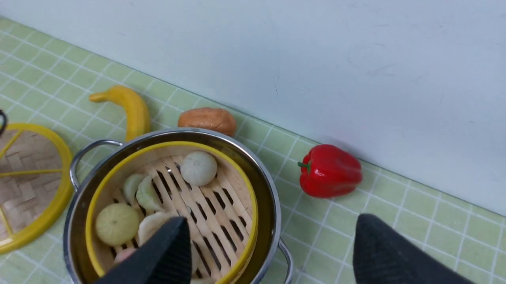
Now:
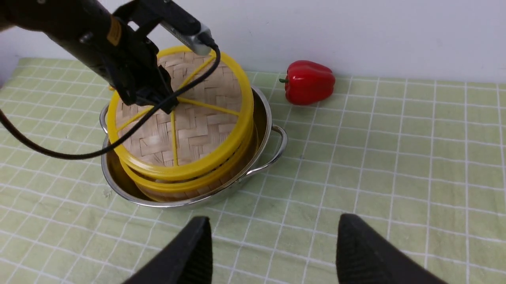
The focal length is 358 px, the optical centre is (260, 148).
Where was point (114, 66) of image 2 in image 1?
moved
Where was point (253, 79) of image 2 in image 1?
[267, 135]
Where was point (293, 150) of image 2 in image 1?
[294, 256]
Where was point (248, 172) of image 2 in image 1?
out of view
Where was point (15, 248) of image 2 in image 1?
out of view
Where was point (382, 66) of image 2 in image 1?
[417, 172]
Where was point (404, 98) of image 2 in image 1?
[432, 219]
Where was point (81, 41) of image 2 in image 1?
moved
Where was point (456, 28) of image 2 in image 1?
out of view
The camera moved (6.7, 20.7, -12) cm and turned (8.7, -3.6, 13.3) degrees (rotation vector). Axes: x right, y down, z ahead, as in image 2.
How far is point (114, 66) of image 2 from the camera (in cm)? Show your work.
In image 1: it moved, so can't triangulate
Depth ≈ 36.1 cm
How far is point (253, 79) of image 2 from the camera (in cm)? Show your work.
In image 1: (267, 135)
Lens distortion: small
Without the rotation = (267, 135) rotated by (-8.7, 3.6, -13.3) degrees = (293, 185)
Parallax in y = 185 - 79 = 106 px
Pixels from centre = 185 - 148 = 37 px
Depth = (focal length × move down - pixels from centre × move ahead) / parallax = (358 × 20.7 - 37 × (-12)) / 106 = (7410.6 - (-444)) / 106 = 7854.6 / 106 = 74.1 cm
